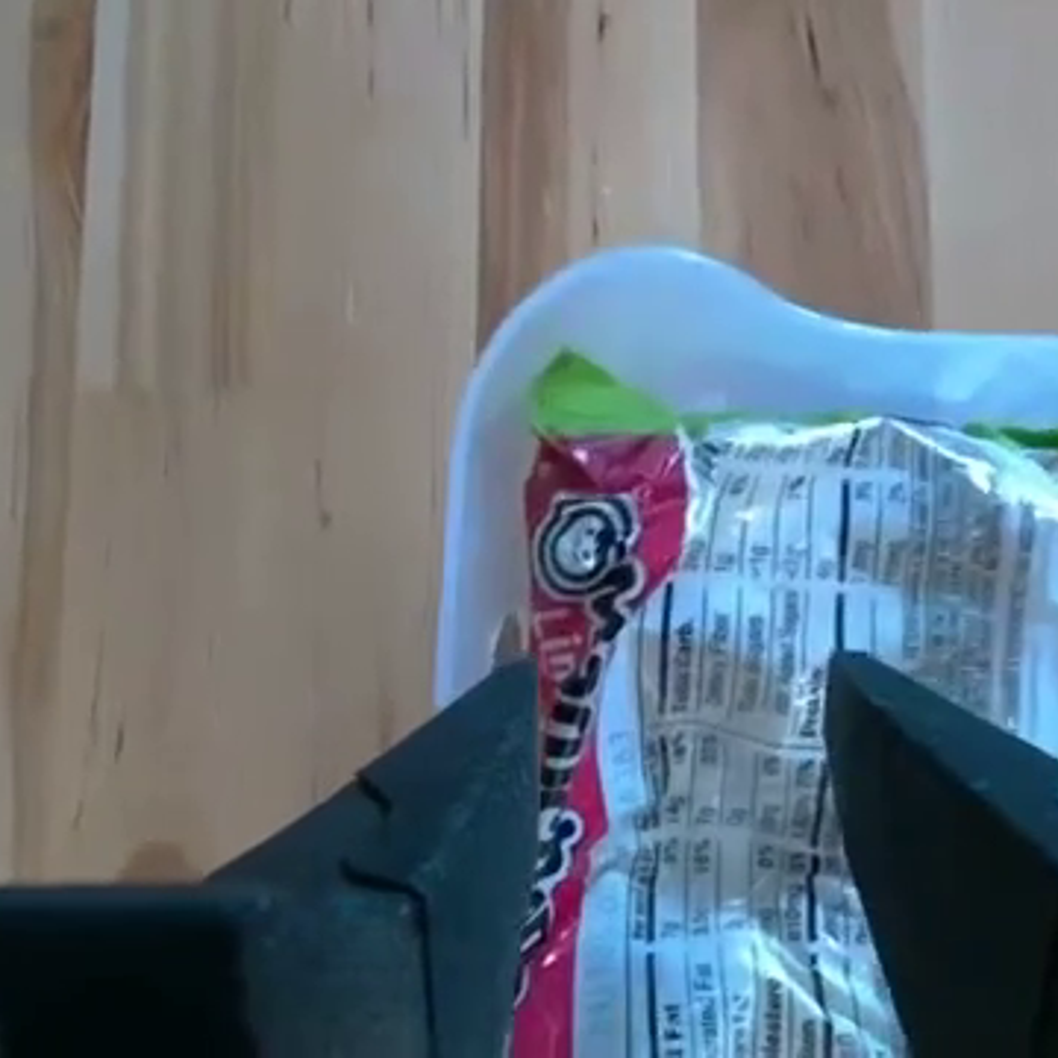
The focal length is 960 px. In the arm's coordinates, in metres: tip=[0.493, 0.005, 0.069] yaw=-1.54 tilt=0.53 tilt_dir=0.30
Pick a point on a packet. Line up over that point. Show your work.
Packet: pixel (750, 545)
Spot straight below the gripper: (704, 687)
Gap right in the picture: about 0.007 m
Gap up in the picture: about 0.019 m
Picture right, in the arm's axes = (cos(yaw), sin(yaw)) = (cos(-1.54), sin(-1.54)) = (0.031, -1.000)
Picture up, in the arm's axes = (-sin(yaw), cos(yaw)) = (1.000, 0.031)
Move = gap right * picture right + gap up * picture up = 0.007 * (0.031, -1.000) + 0.019 * (1.000, 0.031) = (0.019, -0.006) m
Goal = tip + move = (0.493, 0.005) + (0.019, -0.006) = (0.512, -0.001) m
Length of the move = sqrt(0.019^2 + (-0.006)^2) = 0.01992 m
Lined up to begin with (within 0.02 m)? 0.01992 < 0.02, so yes
